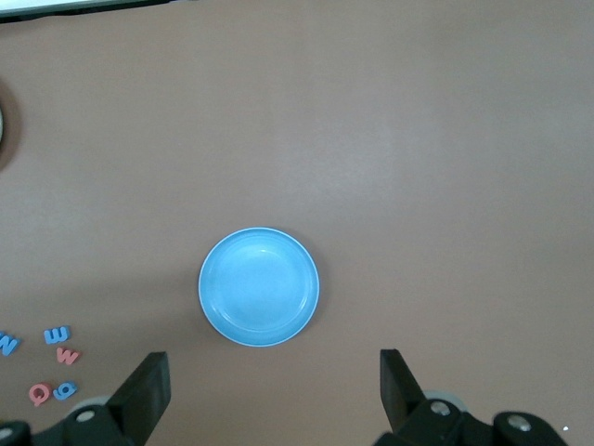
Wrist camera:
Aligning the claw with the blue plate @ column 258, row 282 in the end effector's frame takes 54 millimetres to the left and 90 millimetres down.
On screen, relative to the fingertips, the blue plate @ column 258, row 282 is higher.
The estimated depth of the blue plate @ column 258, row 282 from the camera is 606 millimetres.
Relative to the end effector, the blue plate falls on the left.
